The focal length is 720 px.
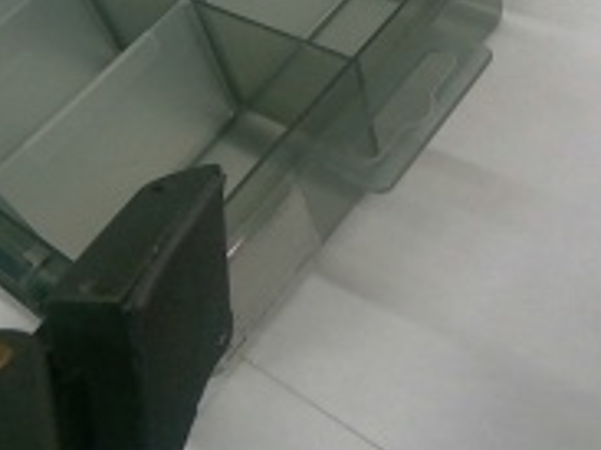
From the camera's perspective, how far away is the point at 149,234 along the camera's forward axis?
8.1 centimetres

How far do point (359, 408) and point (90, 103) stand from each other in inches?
3.38

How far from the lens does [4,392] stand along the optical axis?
0.066 meters

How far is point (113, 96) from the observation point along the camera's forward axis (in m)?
0.160

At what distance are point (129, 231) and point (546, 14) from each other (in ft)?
0.502

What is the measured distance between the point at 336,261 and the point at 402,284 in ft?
0.055

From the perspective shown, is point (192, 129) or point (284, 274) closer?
point (284, 274)

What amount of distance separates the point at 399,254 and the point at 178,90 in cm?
6.6

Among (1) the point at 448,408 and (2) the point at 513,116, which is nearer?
(1) the point at 448,408

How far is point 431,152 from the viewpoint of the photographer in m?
0.178

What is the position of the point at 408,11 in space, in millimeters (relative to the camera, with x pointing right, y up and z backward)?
(23, 45, -146)

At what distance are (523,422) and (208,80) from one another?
10.8 centimetres

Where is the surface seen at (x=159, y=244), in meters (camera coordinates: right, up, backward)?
(-0.015, -0.002, -0.079)

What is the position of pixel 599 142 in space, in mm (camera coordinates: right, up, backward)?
(73, 20, -166)

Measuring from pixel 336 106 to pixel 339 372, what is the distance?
0.057 meters

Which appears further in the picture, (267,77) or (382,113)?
(267,77)

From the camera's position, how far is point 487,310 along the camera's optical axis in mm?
152

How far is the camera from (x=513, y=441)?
0.451 feet

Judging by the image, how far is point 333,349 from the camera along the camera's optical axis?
0.516 feet

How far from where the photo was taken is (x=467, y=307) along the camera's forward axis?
0.505 ft

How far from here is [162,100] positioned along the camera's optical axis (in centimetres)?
17.2
